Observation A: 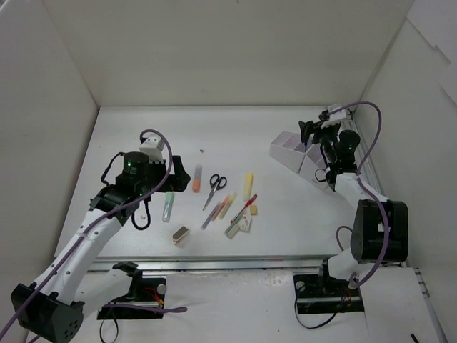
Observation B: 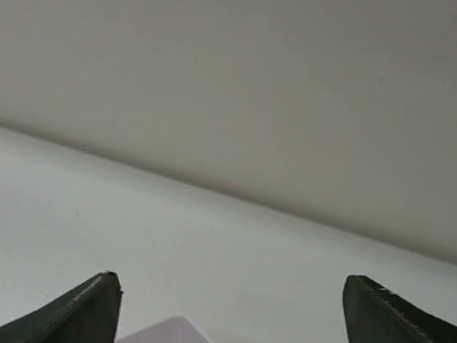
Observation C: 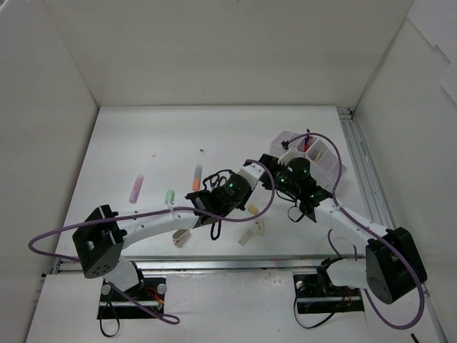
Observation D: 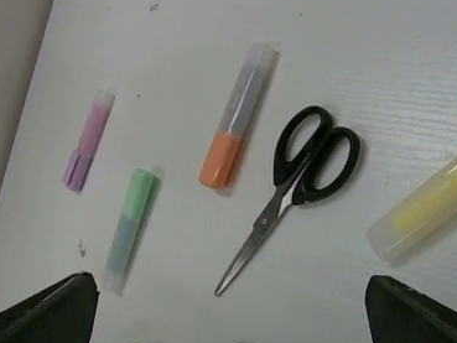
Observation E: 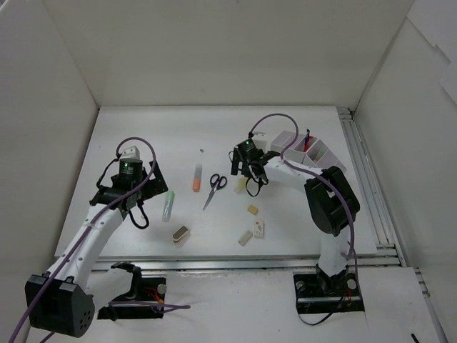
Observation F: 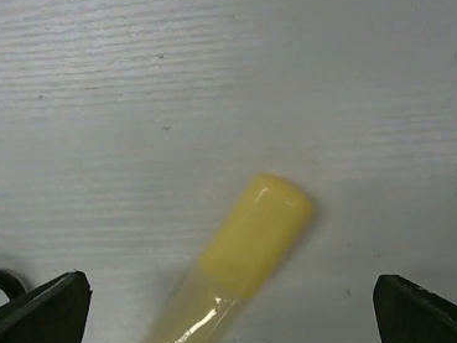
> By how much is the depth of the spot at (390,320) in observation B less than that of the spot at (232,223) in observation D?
27.3cm
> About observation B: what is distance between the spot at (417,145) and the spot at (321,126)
8.8cm
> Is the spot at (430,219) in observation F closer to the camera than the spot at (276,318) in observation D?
yes
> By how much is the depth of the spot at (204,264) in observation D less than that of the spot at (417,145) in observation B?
6.2cm
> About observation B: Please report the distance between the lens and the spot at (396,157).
45.8cm
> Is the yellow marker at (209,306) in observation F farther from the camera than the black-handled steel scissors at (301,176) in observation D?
no
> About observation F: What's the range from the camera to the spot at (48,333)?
11.6cm
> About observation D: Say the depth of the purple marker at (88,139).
54.7cm
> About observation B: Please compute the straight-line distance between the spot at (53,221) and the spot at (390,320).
43.7cm
